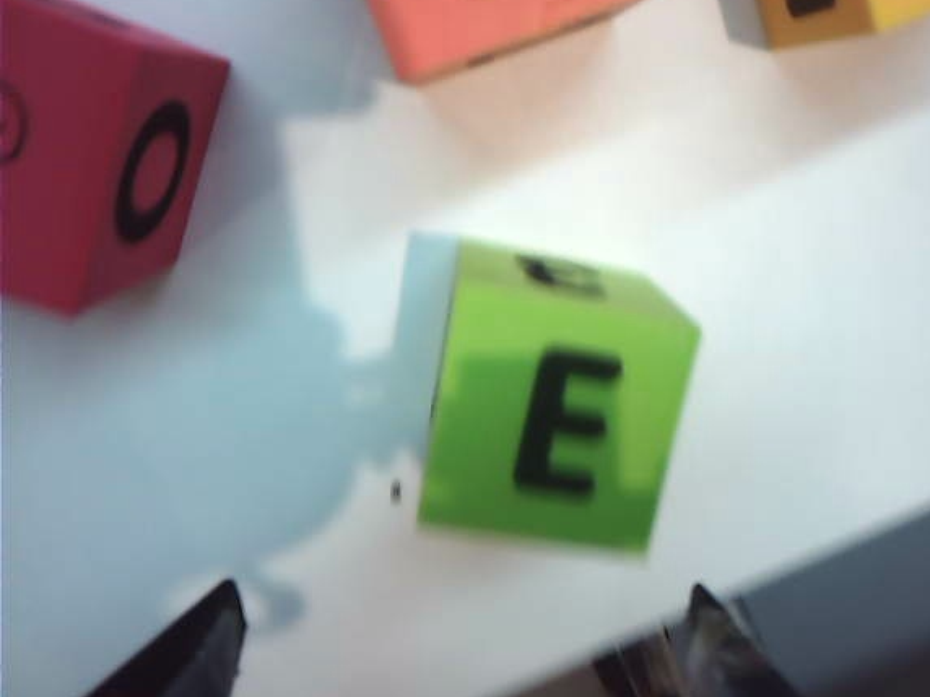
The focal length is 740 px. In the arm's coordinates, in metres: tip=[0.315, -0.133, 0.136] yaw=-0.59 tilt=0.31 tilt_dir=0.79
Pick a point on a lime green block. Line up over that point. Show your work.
Lime green block: at (569, 358)
Spot straight below the gripper: (471, 453)
Gap right in the image: about 0.019 m
Gap up in the image: about 0.020 m
Image right, in the arm's axes = (cos(yaw), sin(yaw)) = (cos(-0.59), sin(-0.59)) = (0.831, -0.556)
Image up, in the arm's axes = (-sin(yaw), cos(yaw)) = (0.556, 0.831)
Move = gap right * image right + gap up * image up = 0.019 * (0.831, -0.556) + 0.020 * (0.556, 0.831) = (0.027, 0.006) m
Goal = tip + move = (0.315, -0.133) + (0.027, 0.006) = (0.342, -0.127) m
Distance to move = sqrt(0.027^2 + 0.006^2) = 0.028 m
Lined up before moving (within 0.02 m)? 0.028 >= 0.02, so no
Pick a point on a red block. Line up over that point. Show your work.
Red block: at (109, 103)
Spot straight below the gripper: (471, 453)
Gap right in the image: about -0.061 m
Gap up in the image: about 0.065 m
Image right, in the arm's axes = (cos(yaw), sin(yaw)) = (cos(-0.59), sin(-0.59)) = (0.831, -0.556)
Image up, in the arm's axes = (-sin(yaw), cos(yaw)) = (0.556, 0.831)
Move = gap right * image right + gap up * image up = -0.061 * (0.831, -0.556) + 0.065 * (0.556, 0.831) = (-0.015, 0.088) m
Goal = tip + move = (0.315, -0.133) + (-0.015, 0.088) = (0.300, -0.045) m
Distance to move = sqrt((-0.015)^2 + 0.088^2) = 0.089 m
Lined up before moving (within 0.02 m)? 0.089 >= 0.02, so no
